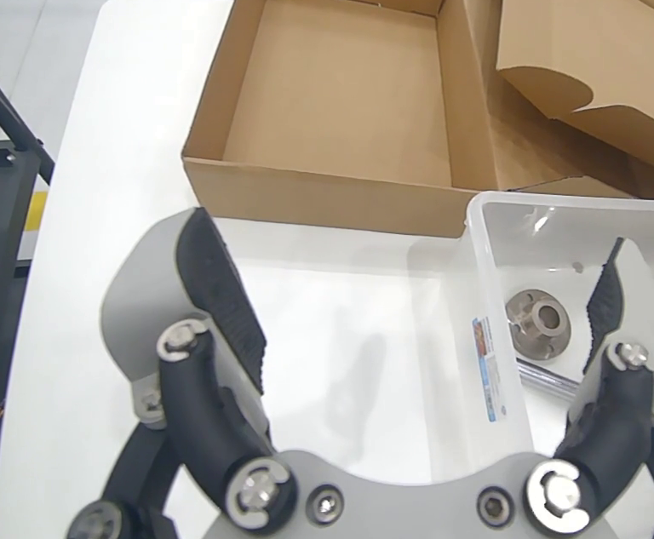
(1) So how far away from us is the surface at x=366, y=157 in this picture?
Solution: 37.1 cm
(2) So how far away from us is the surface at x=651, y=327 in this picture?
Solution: 8.0 cm
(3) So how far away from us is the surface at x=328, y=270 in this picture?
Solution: 32.9 cm
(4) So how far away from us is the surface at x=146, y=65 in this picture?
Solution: 39.8 cm
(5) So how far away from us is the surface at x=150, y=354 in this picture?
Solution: 9.2 cm
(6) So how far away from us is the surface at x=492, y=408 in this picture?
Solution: 22.9 cm
